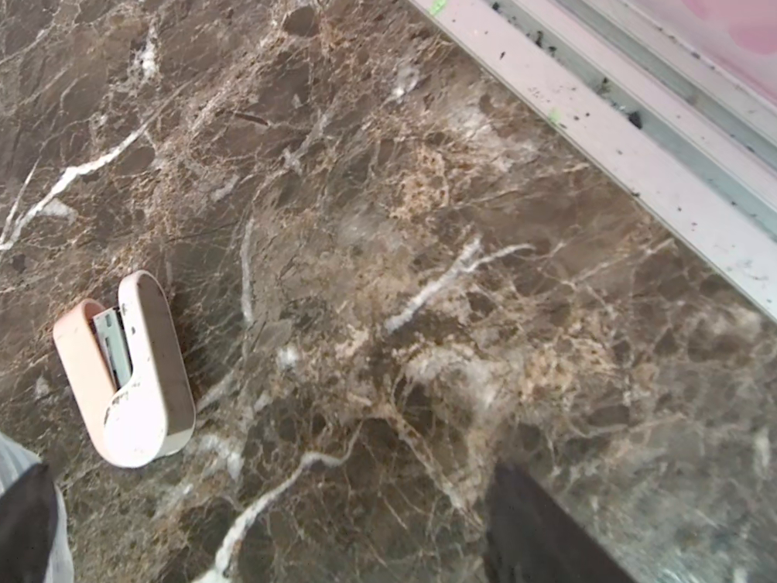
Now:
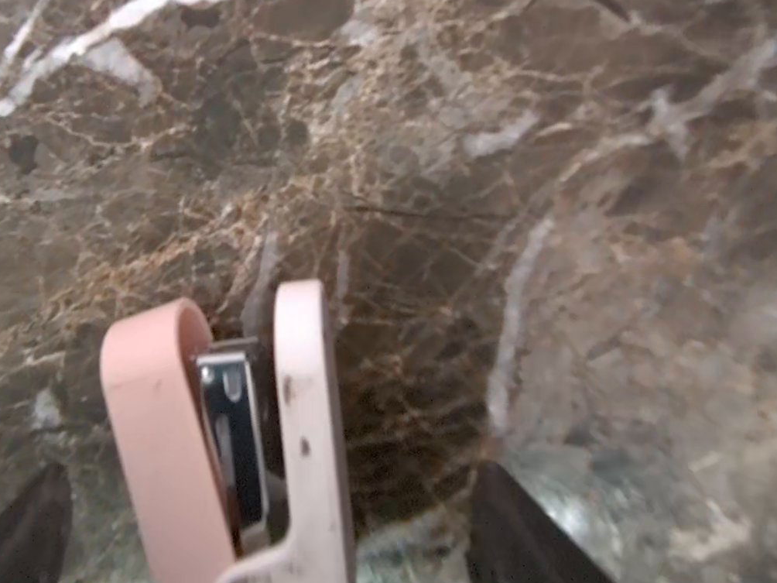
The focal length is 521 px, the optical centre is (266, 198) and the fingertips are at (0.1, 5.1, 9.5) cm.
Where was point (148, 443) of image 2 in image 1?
[75, 358]
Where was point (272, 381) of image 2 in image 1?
[119, 311]
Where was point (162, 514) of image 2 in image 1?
[83, 387]
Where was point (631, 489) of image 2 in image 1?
[313, 331]
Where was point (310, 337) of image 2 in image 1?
[133, 287]
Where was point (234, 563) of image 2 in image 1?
[114, 394]
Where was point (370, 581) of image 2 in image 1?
[205, 421]
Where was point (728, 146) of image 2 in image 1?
[318, 163]
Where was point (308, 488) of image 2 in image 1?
[137, 347]
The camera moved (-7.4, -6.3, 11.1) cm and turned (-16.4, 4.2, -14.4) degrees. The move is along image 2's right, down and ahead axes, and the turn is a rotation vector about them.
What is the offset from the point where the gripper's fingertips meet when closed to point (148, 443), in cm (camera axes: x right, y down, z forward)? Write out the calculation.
Match in image 1: (75, 358)
Lens distortion: small
With the camera's turn undone = (75, 358) rotated by (16.4, -4.2, 14.4) degrees = (22, 152)
Shift in y = 152 - 443 = -291 px
Pixels from centre = 152 - 198 = -46 px
Depth = (focal length × move down - pixels from centre × move ahead) / shift = (521 × (-6.3) - (-46) × 11.1) / (-291) = (-3282.3 - (-510.6)) / (-291) = -2771.7 / (-291) = 9.5 cm
Right of the camera ≈ -2.2 cm
Down from the camera ≈ 4.2 cm
From the fingertips = (right, down, depth) - fingertips = (-2.2, 4.2, 9.5) - (0.1, 5.1, 9.5) = (-2.3, -0.9, 0.0) cm
Between the fingers? maybe
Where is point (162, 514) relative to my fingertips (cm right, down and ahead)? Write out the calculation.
Match in image 1: (83, 387)
Lens distortion: small
With the camera's turn undone = (83, 387) rotated by (16.4, -4.2, 14.4) degrees = (26, 181)
Shift in y = 181 - 514 = -333 px
Pixels from centre = 181 - 198 = -17 px
Depth = (focal length × move down - pixels from centre × move ahead) / shift = (521 × (-6.3) - (-17) × 11.1) / (-333) = (-3282.3 - (-188.7)) / (-333) = -3093.6 / (-333) = 9.3 cm
Right of the camera ≈ -1.9 cm
Down from the camera ≈ 5.3 cm
From the fingertips = (right, down, depth) - fingertips = (-1.9, 5.3, 9.3) - (0.1, 5.1, 9.5) = (-2.0, 0.2, -0.2) cm
Between the fingers? yes
